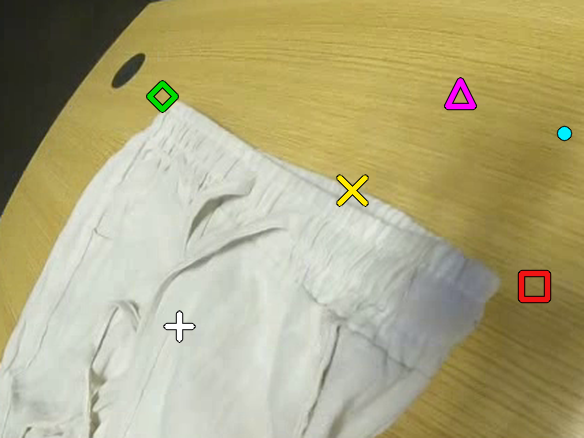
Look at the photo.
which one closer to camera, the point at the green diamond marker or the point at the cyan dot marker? Pretty sure it's the point at the cyan dot marker.
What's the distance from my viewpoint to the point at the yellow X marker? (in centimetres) Maybe 21.9cm.
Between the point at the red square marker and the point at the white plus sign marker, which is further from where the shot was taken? Looks like the point at the white plus sign marker.
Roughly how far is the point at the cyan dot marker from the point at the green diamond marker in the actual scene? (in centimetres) Just about 33.7cm.
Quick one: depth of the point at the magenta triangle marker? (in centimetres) Looks like 21.7cm.
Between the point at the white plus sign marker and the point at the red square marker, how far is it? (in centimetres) Close to 18.2cm.
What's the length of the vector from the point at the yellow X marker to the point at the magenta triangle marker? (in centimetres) About 8.7cm, straight-line.
